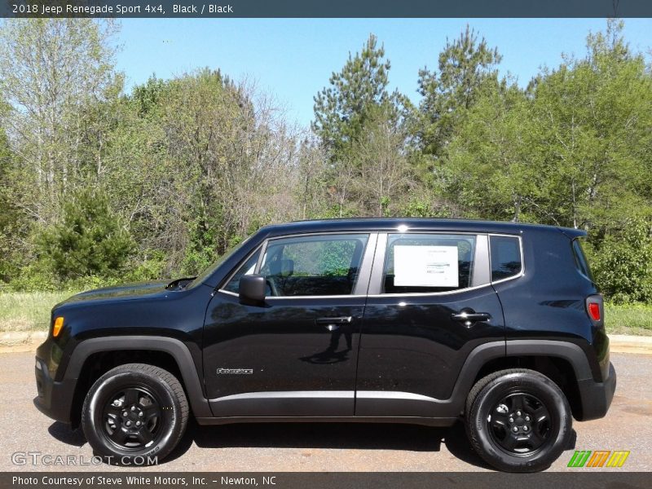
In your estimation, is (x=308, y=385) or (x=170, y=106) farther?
(x=170, y=106)

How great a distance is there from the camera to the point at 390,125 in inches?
1457

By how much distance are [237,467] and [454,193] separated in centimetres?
2716

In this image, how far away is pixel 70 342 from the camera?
423cm

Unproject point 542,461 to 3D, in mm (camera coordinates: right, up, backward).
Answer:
(1509, -1514, -4070)

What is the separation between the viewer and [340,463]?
166 inches

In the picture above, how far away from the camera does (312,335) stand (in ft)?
13.5

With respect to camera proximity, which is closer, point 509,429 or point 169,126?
point 509,429

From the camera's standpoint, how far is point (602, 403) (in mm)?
4125

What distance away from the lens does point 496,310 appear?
4.11m

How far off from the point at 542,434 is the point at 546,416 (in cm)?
14

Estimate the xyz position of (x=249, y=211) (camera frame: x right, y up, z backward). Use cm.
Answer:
(-308, 133, -2359)

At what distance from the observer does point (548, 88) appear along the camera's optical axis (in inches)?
1004

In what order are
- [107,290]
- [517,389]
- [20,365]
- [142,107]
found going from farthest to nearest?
[142,107]
[20,365]
[107,290]
[517,389]

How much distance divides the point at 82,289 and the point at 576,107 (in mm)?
20383

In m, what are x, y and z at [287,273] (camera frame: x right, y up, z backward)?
(-0.29, -0.22, -4.38)

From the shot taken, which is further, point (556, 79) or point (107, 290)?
point (556, 79)

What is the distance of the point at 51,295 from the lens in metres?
11.3

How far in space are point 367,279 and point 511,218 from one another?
80.0 ft

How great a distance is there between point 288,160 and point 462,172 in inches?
361

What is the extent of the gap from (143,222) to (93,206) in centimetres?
1133

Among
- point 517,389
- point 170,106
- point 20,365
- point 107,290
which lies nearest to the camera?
point 517,389

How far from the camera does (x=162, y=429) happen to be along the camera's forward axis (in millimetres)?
4180
